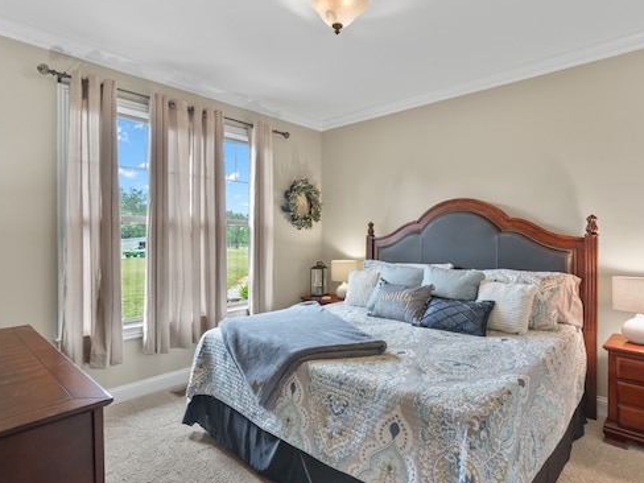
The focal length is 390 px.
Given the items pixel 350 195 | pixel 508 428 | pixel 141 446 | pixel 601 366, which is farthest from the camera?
pixel 350 195

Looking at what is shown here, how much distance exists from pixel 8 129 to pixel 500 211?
3666mm

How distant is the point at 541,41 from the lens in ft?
9.13

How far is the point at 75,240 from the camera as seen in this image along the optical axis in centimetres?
277

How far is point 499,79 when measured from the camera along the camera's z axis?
10.9 ft

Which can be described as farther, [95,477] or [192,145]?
[192,145]

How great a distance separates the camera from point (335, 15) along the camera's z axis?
221 centimetres

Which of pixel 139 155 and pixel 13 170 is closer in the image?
pixel 13 170

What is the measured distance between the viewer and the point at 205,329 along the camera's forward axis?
3573 mm

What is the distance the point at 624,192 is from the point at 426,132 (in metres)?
1.70

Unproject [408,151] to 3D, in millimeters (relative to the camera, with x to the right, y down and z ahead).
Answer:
(878, -920, 3991)

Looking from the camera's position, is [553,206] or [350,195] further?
[350,195]

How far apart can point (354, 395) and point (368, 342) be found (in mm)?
407

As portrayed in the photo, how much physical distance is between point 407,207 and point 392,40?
167 centimetres

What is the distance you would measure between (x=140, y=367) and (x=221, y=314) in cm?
76

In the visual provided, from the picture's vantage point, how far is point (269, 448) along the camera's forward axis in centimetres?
210

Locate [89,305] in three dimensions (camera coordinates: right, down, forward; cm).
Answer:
(-168, 46, 286)

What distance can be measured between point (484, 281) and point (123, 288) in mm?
2851

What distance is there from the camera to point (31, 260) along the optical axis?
2697mm

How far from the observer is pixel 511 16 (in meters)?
2.47

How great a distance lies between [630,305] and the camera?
8.11 ft

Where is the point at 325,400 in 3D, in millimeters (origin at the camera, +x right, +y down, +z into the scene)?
(16, 732, 1835)

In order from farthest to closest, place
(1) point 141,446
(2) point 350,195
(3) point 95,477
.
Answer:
(2) point 350,195, (1) point 141,446, (3) point 95,477
